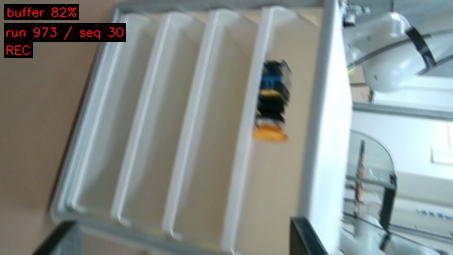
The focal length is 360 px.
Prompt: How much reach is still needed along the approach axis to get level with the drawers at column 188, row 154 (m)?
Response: roughly 0.216m

